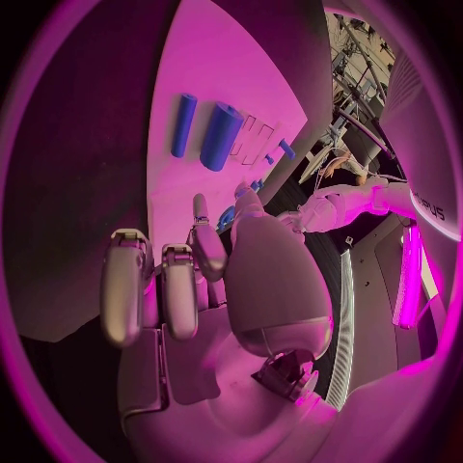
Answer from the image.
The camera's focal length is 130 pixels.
Estimate the camera's range to the blue cylinder at 226,122. approximately 10.9 cm
